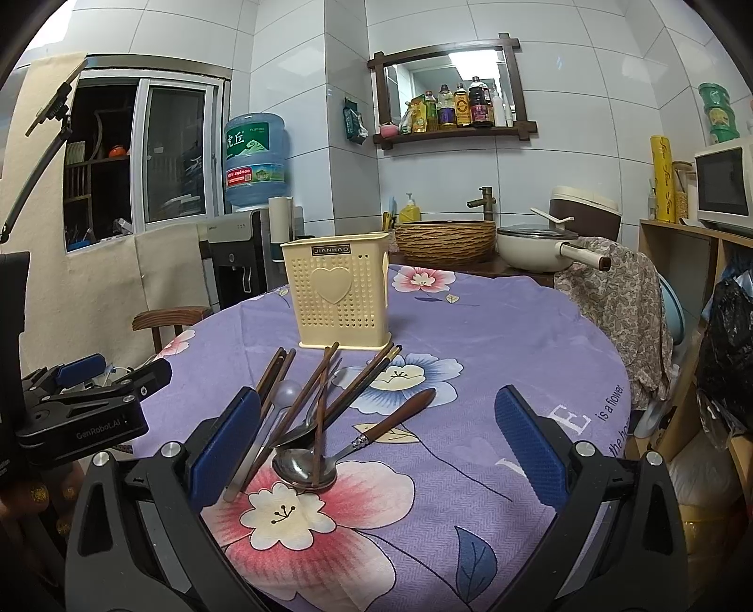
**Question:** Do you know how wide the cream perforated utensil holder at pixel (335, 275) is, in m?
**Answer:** 0.134 meters.

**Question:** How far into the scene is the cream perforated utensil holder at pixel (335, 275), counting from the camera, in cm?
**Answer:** 37.3 centimeters.

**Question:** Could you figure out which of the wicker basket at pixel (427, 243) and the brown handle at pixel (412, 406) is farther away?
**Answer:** The wicker basket.

